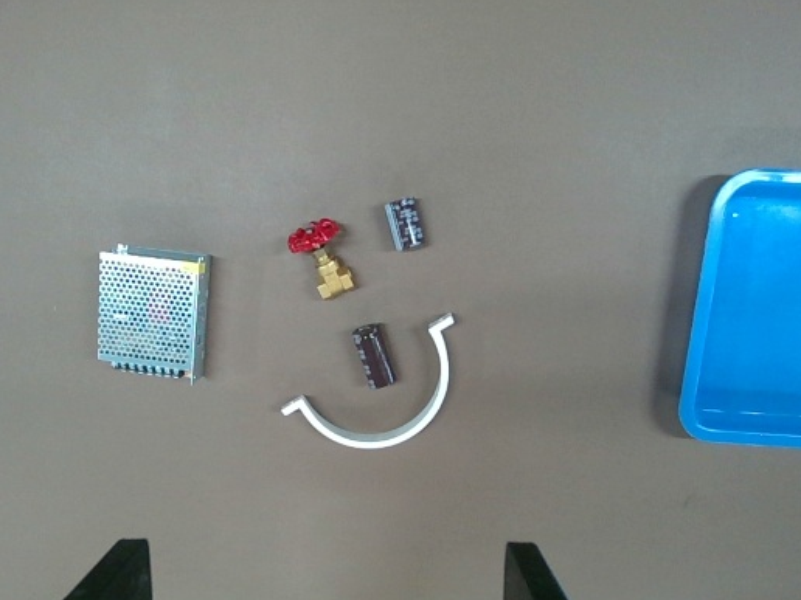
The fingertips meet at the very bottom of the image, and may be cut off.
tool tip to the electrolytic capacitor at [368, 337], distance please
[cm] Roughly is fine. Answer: approximately 44 centimetres
